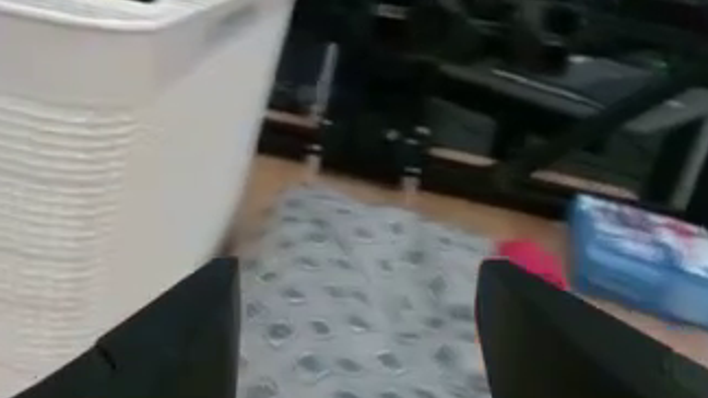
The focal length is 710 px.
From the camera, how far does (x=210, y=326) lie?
8.0 centimetres

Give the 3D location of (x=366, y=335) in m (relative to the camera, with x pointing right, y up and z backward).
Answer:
(0.005, -0.071, -0.376)

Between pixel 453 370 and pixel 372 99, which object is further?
pixel 372 99

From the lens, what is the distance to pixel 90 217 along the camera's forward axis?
0.221 metres

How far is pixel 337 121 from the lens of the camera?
0.782 meters

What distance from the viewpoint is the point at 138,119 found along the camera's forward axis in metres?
0.218

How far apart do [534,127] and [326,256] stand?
42.4 cm

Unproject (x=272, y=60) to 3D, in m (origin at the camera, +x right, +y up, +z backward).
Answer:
(-0.056, 0.093, -0.466)

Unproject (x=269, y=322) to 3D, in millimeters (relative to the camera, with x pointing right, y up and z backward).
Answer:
(-43, -61, -352)

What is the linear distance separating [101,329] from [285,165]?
488 mm

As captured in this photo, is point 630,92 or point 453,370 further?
point 630,92

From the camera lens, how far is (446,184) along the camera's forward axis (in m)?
0.781

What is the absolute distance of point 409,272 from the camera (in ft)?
1.562

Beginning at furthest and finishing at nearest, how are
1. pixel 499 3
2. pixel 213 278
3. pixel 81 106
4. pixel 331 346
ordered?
pixel 499 3
pixel 331 346
pixel 81 106
pixel 213 278

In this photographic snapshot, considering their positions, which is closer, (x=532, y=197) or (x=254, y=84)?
(x=254, y=84)

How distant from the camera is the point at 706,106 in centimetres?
78.8

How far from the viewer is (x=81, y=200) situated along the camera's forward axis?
21.7 centimetres

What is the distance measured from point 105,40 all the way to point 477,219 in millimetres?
582

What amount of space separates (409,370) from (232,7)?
7.71 inches

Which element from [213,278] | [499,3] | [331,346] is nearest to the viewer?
[213,278]

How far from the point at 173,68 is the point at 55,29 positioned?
0.169 ft

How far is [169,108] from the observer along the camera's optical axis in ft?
0.808

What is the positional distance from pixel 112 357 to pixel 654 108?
31.21 inches
